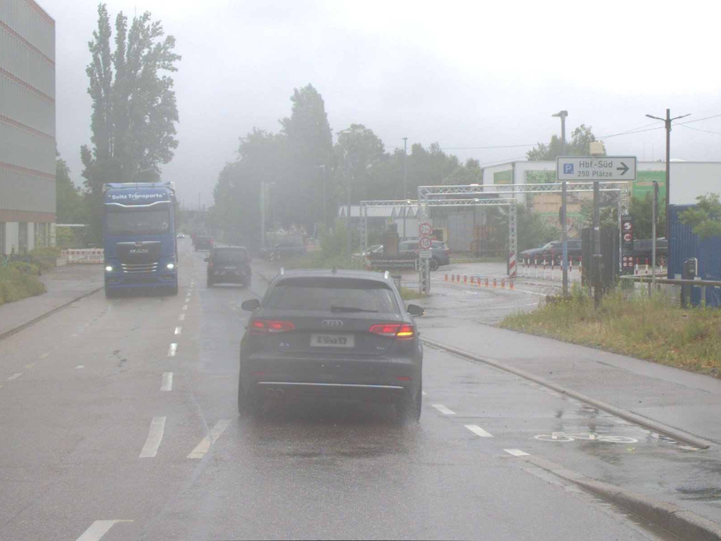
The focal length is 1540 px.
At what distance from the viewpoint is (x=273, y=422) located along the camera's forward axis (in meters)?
13.8

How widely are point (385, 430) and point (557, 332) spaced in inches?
593

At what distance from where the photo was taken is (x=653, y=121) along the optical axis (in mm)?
30586

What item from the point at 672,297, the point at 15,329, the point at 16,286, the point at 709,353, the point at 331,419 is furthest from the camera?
the point at 16,286

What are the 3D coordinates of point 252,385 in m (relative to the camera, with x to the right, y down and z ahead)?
(-0.96, 1.02, 13.76)

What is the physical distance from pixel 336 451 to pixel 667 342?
12710 millimetres

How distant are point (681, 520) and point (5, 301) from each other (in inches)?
1461

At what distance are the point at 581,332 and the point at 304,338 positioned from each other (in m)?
14.5

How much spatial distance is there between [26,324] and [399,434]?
2100 centimetres

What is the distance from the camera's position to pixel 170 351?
78.0 feet

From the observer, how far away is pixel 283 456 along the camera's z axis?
11.5 m

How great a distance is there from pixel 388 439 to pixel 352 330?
113 centimetres

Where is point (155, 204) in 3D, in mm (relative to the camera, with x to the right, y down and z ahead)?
(-7141, -2282, 53725)

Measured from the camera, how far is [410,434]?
13595 millimetres

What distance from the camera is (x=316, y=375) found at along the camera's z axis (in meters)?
13.7

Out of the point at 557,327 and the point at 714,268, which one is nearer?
the point at 557,327

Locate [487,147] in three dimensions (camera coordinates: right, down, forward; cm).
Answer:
(253, -243, 3081)

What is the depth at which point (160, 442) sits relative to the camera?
12.4 meters

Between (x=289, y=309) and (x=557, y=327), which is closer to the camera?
(x=289, y=309)

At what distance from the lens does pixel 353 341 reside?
45.3ft

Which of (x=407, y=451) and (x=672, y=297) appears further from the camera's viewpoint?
(x=672, y=297)

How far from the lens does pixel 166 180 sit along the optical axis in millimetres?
56138

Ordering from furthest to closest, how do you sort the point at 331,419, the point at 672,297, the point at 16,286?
the point at 16,286
the point at 672,297
the point at 331,419
